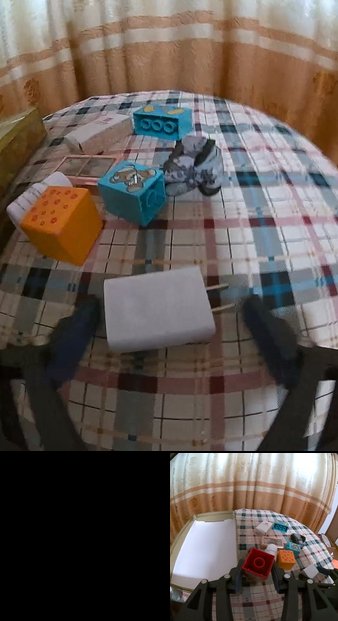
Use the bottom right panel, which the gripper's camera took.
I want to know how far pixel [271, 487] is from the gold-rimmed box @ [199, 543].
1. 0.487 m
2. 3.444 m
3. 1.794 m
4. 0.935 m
1
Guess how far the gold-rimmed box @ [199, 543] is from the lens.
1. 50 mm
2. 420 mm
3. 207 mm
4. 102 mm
3
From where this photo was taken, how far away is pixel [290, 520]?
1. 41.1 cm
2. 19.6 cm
1
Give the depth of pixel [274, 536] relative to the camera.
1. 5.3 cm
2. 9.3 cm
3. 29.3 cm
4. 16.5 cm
3
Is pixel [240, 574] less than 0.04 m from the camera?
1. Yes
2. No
2
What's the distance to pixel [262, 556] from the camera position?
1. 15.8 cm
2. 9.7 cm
2
